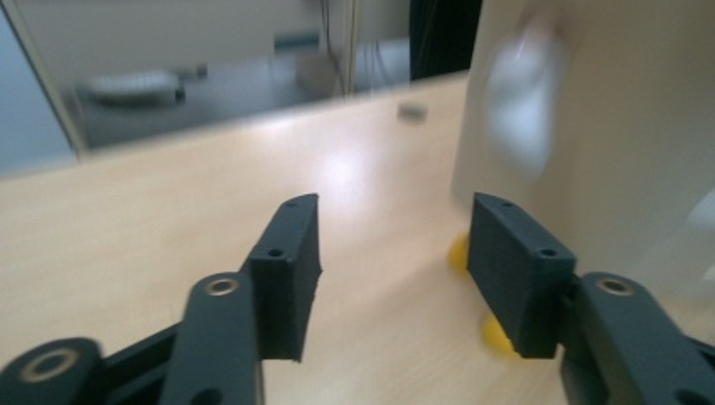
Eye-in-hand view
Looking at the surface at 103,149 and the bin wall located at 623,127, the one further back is the surface at 103,149.
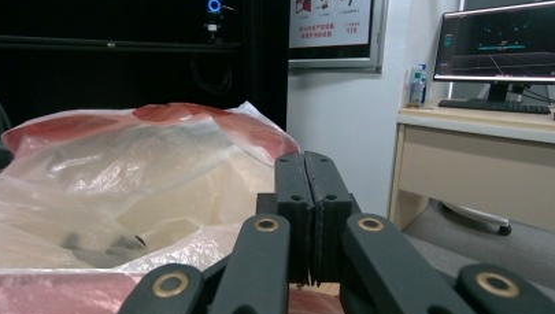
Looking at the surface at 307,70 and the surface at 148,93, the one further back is the surface at 307,70.
